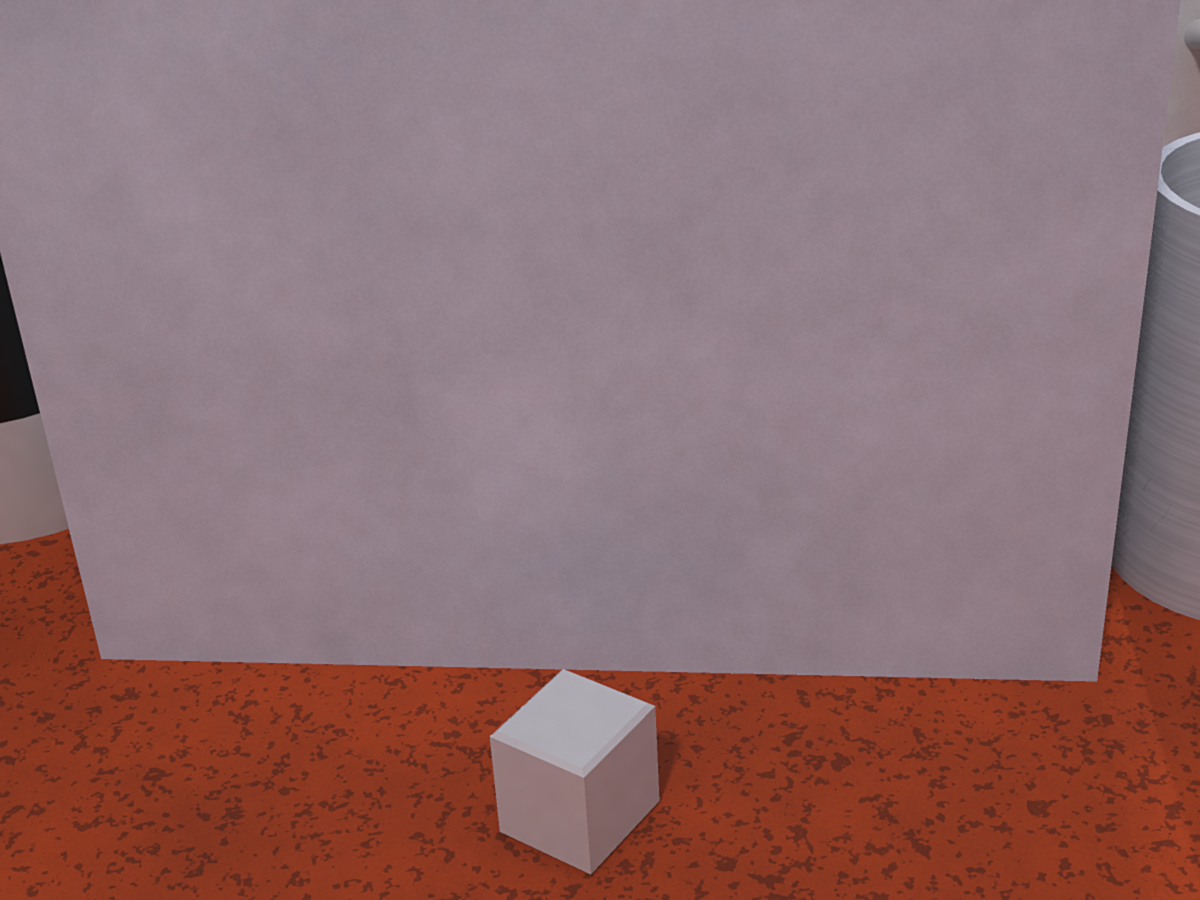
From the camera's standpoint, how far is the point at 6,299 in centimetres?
49.0

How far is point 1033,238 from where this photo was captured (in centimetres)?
38.6

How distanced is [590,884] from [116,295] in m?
0.174

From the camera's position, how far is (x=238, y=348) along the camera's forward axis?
421mm

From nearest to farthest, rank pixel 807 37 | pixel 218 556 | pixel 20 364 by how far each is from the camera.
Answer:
pixel 807 37 < pixel 218 556 < pixel 20 364

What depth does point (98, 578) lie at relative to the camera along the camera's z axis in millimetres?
461

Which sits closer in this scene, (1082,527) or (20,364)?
(1082,527)

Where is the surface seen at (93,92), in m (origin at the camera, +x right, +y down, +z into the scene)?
(-0.111, -0.078, 0.390)

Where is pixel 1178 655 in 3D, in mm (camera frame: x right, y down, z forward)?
(148, 53, 454)

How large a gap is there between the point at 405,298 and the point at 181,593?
0.109 metres

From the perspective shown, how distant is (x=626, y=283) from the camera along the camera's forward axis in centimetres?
40.2

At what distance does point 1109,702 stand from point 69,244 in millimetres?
273

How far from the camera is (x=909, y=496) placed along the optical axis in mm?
424

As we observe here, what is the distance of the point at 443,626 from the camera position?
0.459 meters

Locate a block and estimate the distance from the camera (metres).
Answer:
(576, 769), 0.384 metres

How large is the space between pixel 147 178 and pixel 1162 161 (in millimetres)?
247

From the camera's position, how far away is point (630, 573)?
444 mm

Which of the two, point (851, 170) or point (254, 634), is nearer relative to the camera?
point (851, 170)
